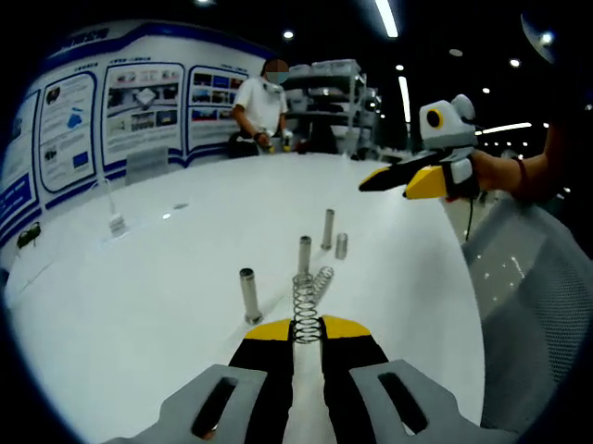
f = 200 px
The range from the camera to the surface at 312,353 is five inches.
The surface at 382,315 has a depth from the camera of seven inches.
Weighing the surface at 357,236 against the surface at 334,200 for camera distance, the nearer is the surface at 357,236.
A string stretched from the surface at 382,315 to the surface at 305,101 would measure one hundred fifteen inches.
